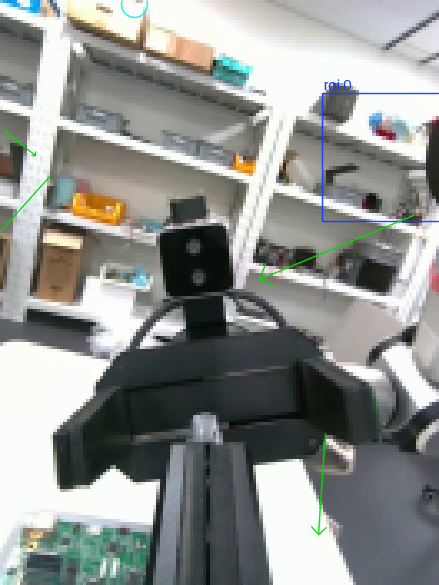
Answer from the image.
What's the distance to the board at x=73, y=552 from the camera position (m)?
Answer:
0.31 m.
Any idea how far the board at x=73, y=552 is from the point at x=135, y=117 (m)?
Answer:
2.44 m.
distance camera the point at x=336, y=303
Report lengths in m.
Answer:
2.92 m.
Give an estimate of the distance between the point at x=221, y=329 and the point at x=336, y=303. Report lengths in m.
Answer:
2.87 m.
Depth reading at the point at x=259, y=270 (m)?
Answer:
2.49 m.
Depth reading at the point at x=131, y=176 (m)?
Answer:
2.41 m.
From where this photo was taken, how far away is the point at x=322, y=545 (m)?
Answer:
0.58 m.
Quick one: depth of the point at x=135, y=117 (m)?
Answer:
2.31 m.
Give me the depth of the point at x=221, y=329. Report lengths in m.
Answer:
0.23 m.
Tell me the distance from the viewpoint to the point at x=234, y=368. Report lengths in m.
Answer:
0.19 m.
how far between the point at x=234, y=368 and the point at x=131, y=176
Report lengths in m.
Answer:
2.44 m.
